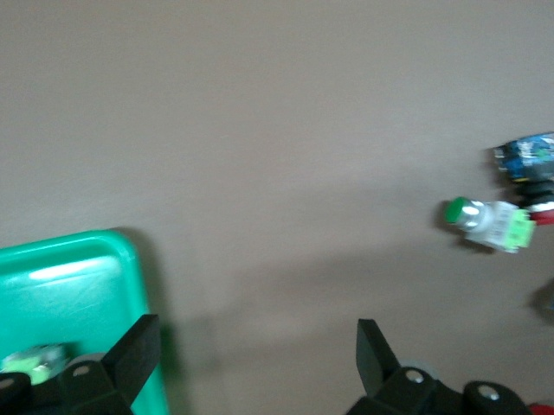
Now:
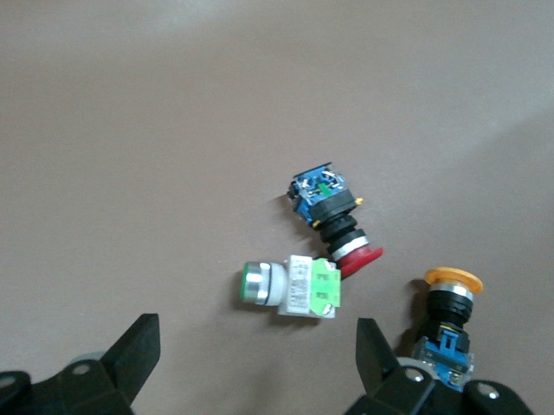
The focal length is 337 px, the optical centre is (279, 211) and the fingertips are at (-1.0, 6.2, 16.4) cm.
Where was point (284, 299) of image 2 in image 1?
[484, 231]
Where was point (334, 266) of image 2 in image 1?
[529, 217]
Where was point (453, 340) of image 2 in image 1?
out of view
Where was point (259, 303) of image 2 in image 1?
[461, 228]
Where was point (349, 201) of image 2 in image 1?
out of view
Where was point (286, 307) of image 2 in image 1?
[484, 237]
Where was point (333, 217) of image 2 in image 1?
[543, 179]
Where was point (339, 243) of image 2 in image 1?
[539, 200]
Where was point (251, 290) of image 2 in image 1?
[462, 219]
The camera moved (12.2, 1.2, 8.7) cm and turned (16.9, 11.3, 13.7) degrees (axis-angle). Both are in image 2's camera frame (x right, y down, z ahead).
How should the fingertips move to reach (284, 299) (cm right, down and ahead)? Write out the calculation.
In image 1: (484, 231)
Lens distortion: small
Without the rotation = (484, 231) rotated by (-16.9, -11.3, -13.7) degrees = (418, 288)
Parallax in x = 418 - 284 = 134 px
Pixels from centre = 418 - 279 = 139 px
Depth = (focal length · move right - pixels from centre · move ahead) / parallax = (337 · 12.2 - 139 · 8.7) / 134 = (4111.4 - 1209.3) / 134 = 2902.1 / 134 = 21.7 cm
Right of the camera = (x - centre x) · depth / focal length = (284 - 279) · 21.7 / 337 = 0.3 cm
Down from the camera = (y - centre y) · depth / focal length = (299 - 211) · 21.7 / 337 = 5.7 cm
From the fingertips = (right, down, depth) - fingertips = (0.3, 5.7, 21.7) - (-1.0, 6.2, 16.4) = (1.3, -0.5, 5.3) cm
Between the fingers? no
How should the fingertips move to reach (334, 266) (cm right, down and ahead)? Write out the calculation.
In image 1: (529, 217)
Lens distortion: small
Without the rotation = (529, 217) rotated by (-16.9, -11.3, -13.7) degrees = (449, 265)
Parallax in x = 449 - 334 = 115 px
Pixels from centre = 449 - 279 = 170 px
Depth = (focal length · move right - pixels from centre · move ahead) / parallax = (337 · 12.2 - 170 · 8.7) / 115 = (4111.4 - 1479) / 115 = 2632.4 / 115 = 22.9 cm
Right of the camera = (x - centre x) · depth / focal length = (334 - 279) · 22.9 / 337 = 3.7 cm
Down from the camera = (y - centre y) · depth / focal length = (266 - 211) · 22.9 / 337 = 3.7 cm
From the fingertips = (right, down, depth) - fingertips = (3.7, 3.7, 22.9) - (-1.0, 6.2, 16.4) = (4.7, -2.5, 6.5) cm
Between the fingers? no
